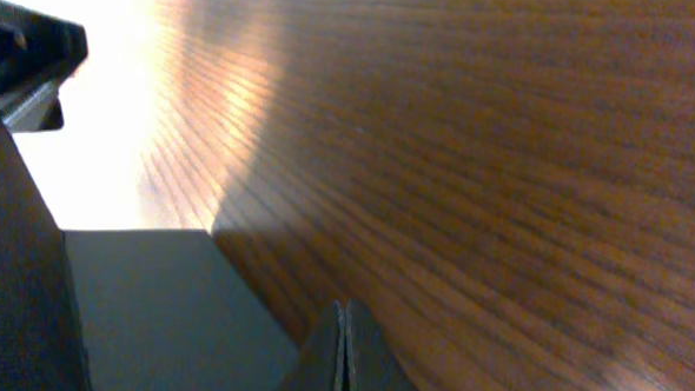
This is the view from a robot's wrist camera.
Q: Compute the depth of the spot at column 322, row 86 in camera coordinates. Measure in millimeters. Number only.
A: 165
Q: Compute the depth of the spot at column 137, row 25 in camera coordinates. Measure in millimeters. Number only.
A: 387
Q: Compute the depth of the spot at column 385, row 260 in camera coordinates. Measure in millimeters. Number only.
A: 136
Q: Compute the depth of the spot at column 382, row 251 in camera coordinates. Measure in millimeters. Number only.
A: 138
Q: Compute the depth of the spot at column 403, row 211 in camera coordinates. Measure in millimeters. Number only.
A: 132
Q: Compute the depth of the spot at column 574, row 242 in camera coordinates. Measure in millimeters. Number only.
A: 93
